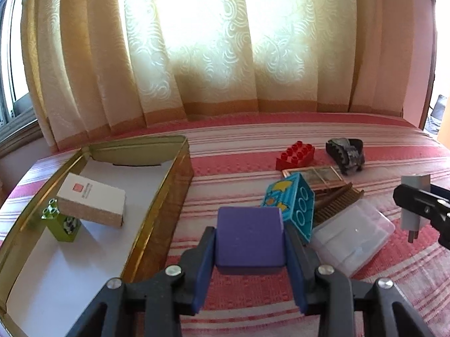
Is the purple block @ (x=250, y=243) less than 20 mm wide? No
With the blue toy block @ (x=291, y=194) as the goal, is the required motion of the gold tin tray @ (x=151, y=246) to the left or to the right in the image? Right
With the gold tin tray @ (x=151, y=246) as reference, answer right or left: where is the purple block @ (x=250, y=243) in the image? Right
